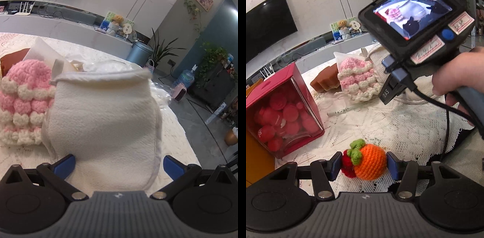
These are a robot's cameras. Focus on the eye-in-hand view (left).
The camera's distance to the point at column 96, row 16 is greater than its distance to the white fleece pouch at column 103, row 119 by 1.207 m.
The camera's distance to the point at column 53, row 14 is greater than its distance to the point at column 86, row 167 by 1.025 m.
The camera's distance to the point at column 191, row 127 is greater than its distance to the point at column 57, row 72 by 1.265 m.
The straight-line distance between the white fleece pouch at column 103, row 119 and the point at column 57, row 72 is 0.085 m.
The distance between the lens and the point at column 62, row 100 is 0.116 m.
The point at column 35, row 135 appears at a camera distance of 0.133 m.
